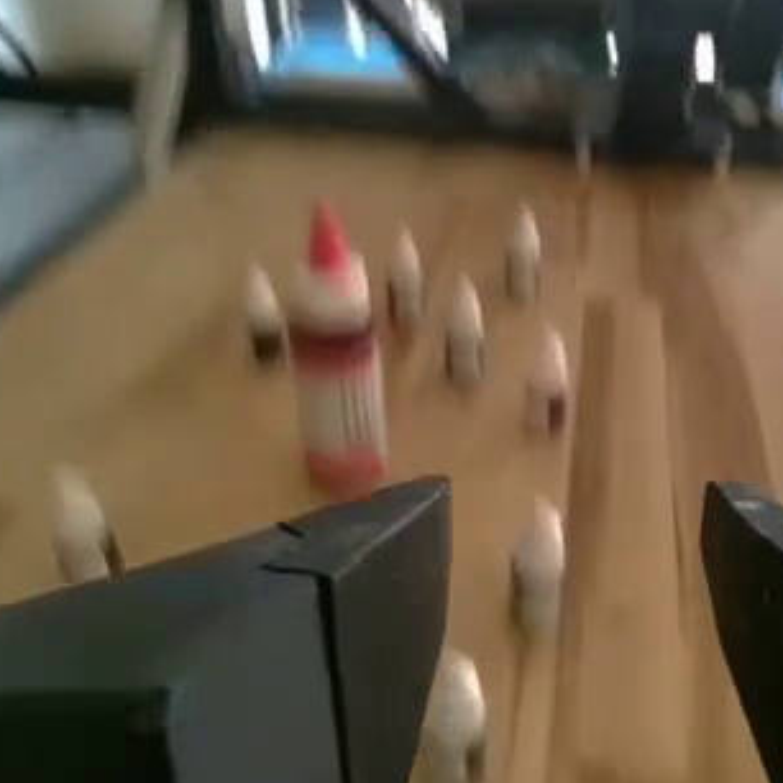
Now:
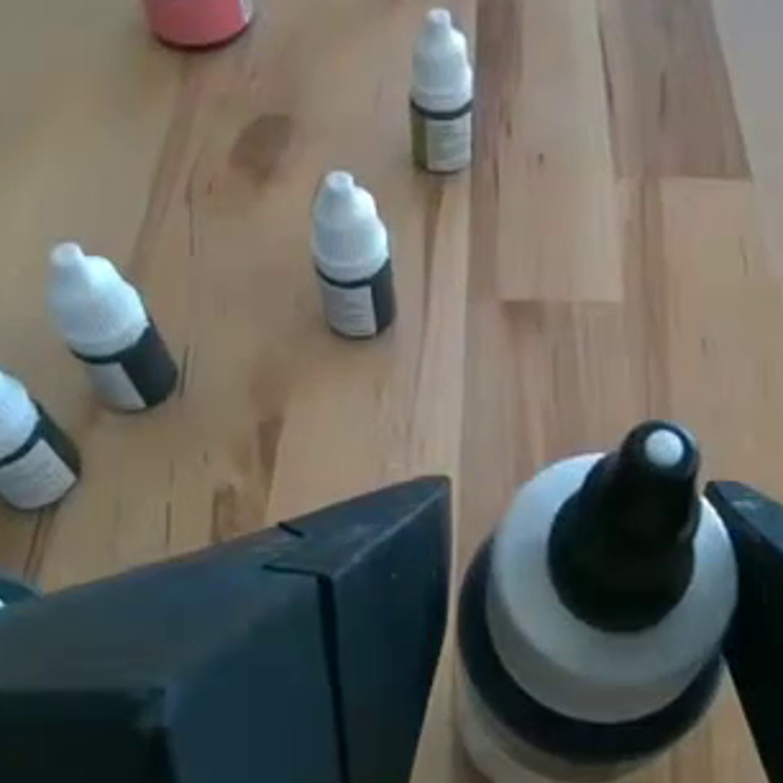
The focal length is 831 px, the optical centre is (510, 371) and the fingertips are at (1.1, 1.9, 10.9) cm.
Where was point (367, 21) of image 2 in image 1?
[482, 472]
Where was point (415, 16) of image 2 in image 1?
[522, 475]
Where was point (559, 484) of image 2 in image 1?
out of view
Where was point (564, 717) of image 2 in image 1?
out of view
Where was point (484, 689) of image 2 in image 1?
out of view
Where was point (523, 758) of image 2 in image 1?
out of view
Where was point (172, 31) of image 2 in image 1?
[326, 483]
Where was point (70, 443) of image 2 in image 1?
out of view
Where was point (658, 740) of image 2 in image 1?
out of view
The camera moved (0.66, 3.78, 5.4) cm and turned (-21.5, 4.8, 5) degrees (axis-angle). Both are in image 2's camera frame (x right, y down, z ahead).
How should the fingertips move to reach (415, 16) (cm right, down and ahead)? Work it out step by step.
In image 1: (522, 475)
Lens distortion: small
With the camera's turn undone = (522, 475) rotated by (21.5, -4.8, -5) degrees = (446, 160)
Disparity in y = 160 - 16 = 144 px
Pixels from centre = 160 - 371 = -211 px
Depth = (focal length * move down - pixels from centre * move ahead) / disparity = (831 * 3.78 - (-211) * 5.4) / 144 = (3141.18 - (-1139.4)) / 144 = 4280.58 / 144 = 29.7 cm
Right of the camera = (x - centre x) * depth / focal length = (415 - 510) * 29.7 / 831 = -3.4 cm
Down from the camera = (y - centre y) * depth / focal length = (16 - 371) * 29.7 / 831 = -12.7 cm
Offset = (right, down, depth) - fingertips = (-3.4, -12.7, 29.7) - (1.1, 1.9, 10.9) = (-4.5, -14.6, 18.8) cm
If I closed now, would that point be between the fingertips? no
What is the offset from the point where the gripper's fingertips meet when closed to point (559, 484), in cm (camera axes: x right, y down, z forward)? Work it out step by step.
In image 1: out of view, so can't triangulate
Depth ≈ 9.3 cm
Right of the camera = (x - centre x) * depth / focal length = (559 - 510) * 9.3 / 831 = 0.5 cm
Down from the camera = (y - centre y) * depth / focal length = (484 - 371) * 9.3 / 831 = 1.3 cm
Offset = (right, down, depth) - fingertips = (0.5, 1.3, 9.3) - (1.1, 1.9, 10.9) = (-0.6, -0.6, -1.6) cm
If I closed now, would that point be between the fingertips? maybe
